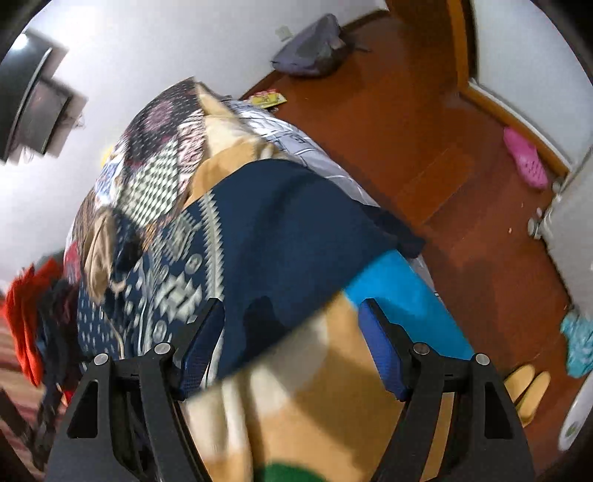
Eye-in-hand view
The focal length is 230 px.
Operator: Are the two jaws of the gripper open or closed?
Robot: The two jaws of the gripper are open.
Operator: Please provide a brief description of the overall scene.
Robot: The photo shows an indoor room with a reddish-brown floor and pale walls, viewed from above a black gripper. Various patterned and plain fabrics, including a navy cloth with pale designs, are spread over a raised surface. Footwear, a grey bag and other items lie on the floor around it.
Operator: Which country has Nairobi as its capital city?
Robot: Kenya
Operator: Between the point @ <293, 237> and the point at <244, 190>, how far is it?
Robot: ~6.4 centimetres
